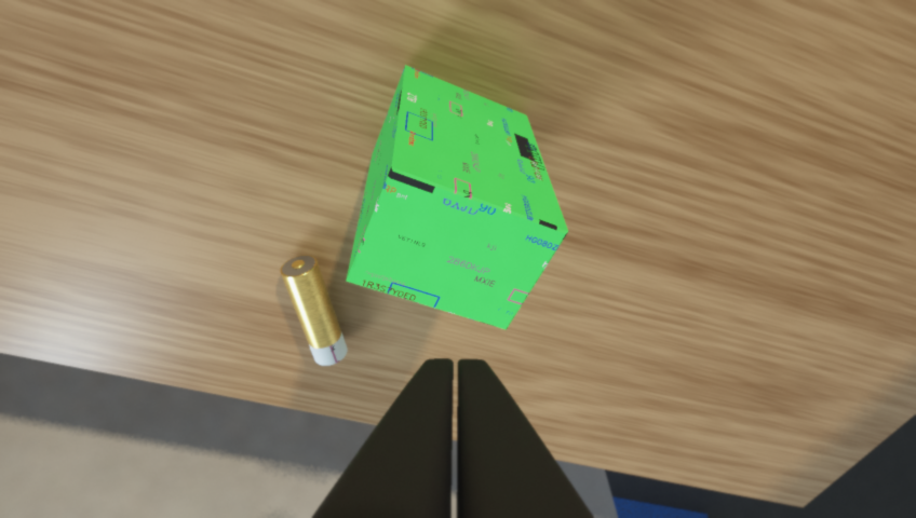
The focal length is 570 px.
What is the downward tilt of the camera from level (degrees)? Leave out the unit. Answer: 55
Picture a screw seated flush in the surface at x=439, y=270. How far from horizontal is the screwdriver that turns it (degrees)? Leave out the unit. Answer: 90
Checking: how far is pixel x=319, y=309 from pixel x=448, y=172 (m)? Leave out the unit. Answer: 0.165
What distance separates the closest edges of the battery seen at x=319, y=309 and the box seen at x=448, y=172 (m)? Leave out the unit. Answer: 0.071
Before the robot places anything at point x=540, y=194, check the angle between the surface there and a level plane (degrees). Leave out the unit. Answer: 90
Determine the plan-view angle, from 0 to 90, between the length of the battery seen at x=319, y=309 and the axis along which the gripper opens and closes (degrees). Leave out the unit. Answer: 82
